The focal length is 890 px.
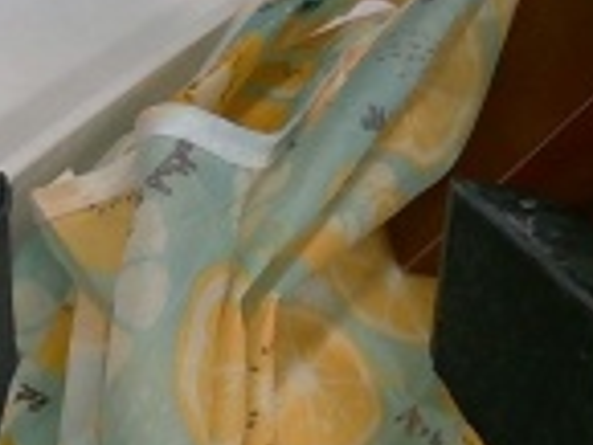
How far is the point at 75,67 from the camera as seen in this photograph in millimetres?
273

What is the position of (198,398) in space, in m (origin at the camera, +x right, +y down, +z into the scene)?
(-0.017, 0.029, 0.147)

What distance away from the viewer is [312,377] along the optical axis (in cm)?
25.1

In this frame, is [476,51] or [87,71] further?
[87,71]

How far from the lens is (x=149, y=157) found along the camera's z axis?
6.73 inches

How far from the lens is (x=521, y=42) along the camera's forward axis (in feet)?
0.792

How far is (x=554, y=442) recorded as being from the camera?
0.084 metres

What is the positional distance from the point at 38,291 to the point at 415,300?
12.5 cm

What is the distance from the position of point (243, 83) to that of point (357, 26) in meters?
0.050

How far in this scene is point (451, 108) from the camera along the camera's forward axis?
239 millimetres

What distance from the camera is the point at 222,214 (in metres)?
0.167

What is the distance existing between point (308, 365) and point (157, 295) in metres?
0.109

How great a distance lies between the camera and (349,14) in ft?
0.961

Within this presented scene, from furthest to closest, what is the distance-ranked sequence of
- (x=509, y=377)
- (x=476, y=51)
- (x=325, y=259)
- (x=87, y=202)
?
(x=476, y=51) → (x=325, y=259) → (x=87, y=202) → (x=509, y=377)

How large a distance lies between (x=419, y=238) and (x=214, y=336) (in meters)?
0.138

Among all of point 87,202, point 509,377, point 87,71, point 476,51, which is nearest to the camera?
point 509,377

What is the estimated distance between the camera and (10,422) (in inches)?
7.34

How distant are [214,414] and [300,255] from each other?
4.6 centimetres

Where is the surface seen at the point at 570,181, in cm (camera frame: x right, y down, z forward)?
(6.9, -1.0, 24.4)

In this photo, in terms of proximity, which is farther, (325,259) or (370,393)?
(370,393)

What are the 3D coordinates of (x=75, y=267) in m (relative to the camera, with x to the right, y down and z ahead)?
(-0.047, 0.010, 0.183)
